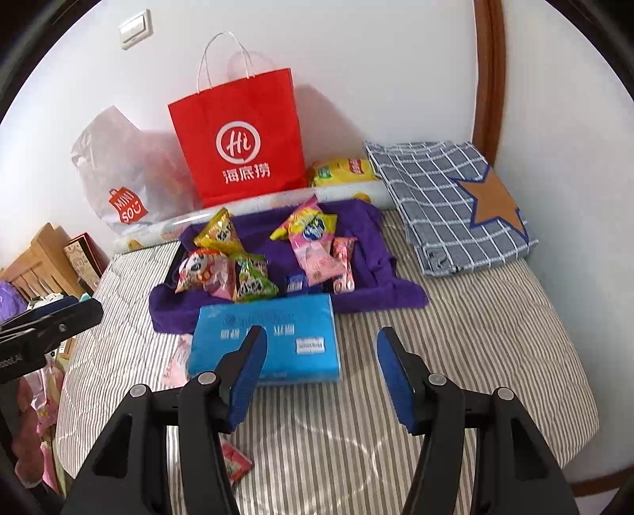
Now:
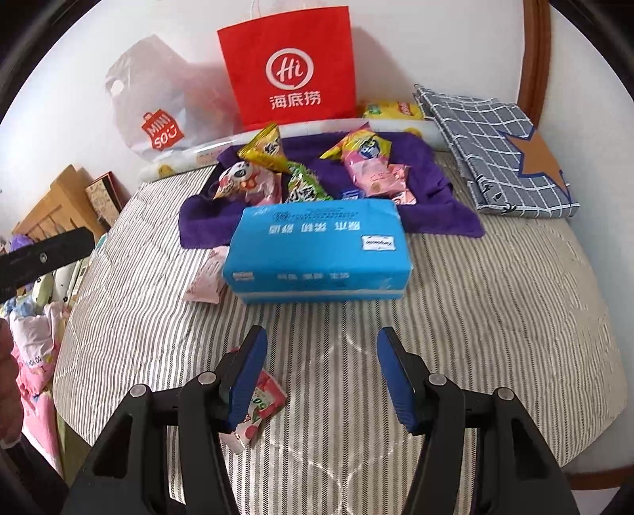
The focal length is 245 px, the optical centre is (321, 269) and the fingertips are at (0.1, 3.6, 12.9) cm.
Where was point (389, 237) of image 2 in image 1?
[320, 339]
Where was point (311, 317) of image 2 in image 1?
[265, 400]
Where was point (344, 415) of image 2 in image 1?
[297, 478]
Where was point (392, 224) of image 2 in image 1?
[324, 323]
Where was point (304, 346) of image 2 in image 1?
[261, 424]
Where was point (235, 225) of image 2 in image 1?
[196, 318]
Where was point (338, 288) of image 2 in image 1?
[282, 380]
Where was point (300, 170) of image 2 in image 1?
[247, 264]
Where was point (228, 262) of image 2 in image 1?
[191, 359]
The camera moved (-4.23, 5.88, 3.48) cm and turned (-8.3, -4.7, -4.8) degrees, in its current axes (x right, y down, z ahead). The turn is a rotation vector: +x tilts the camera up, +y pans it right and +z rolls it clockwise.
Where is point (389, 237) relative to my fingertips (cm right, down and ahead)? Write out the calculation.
In image 1: (320, 339)
Lens distortion: small
Without the rotation = (320, 339) rotated by (8.3, 4.7, 4.8) degrees = (336, 303)
Parallax in y = 303 - 237 = 66 px
Pixels from centre = 303 - 269 = 34 px
Depth = (focal length * move down - pixels from centre * move ahead) / parallax = (245 * 5.88 - 34 * 3.48) / 66 = (1440.6 - 118.32) / 66 = 1322.28 / 66 = 20.0 cm
Right of the camera: about 5.7 cm
Down from the camera: about -2.7 cm
From the fingertips = (right, down, depth) - fingertips = (5.7, -2.7, 20.0) - (0.1, 3.6, 12.9) = (5.6, -6.3, 7.1) cm
Between the fingers? no
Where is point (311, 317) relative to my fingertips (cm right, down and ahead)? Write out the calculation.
In image 1: (265, 400)
Lens distortion: too large to triangulate
Depth by eye: about 22.5 cm
Right of the camera = (x - centre x) * depth / focal length = (311 - 321) * 22.5 / 245 = -0.9 cm
Down from the camera = (y - centre y) * depth / focal length = (317 - 269) * 22.5 / 245 = 4.4 cm
From the fingertips = (right, down, depth) - fingertips = (-0.9, 4.4, 22.5) - (0.1, 3.6, 12.9) = (-1.0, 0.8, 9.6) cm
Between the fingers? no
